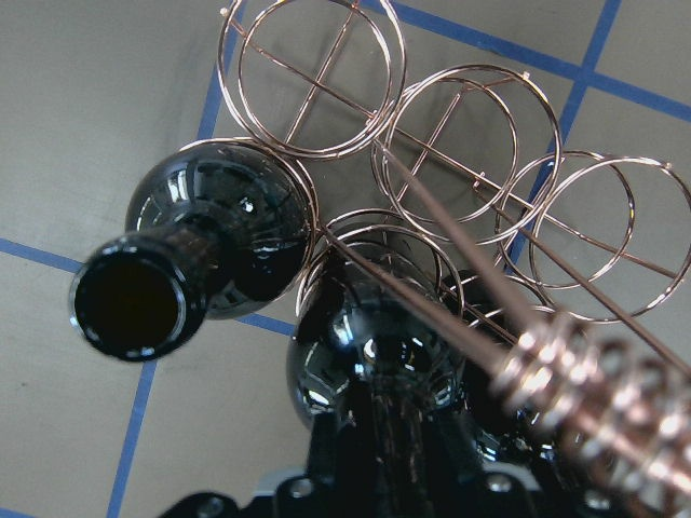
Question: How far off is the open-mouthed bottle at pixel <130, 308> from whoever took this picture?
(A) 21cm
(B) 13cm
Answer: B

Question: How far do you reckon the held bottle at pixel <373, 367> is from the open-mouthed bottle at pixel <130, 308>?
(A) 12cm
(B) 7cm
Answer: B

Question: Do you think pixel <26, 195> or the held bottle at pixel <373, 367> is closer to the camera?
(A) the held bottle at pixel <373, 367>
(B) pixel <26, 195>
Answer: A

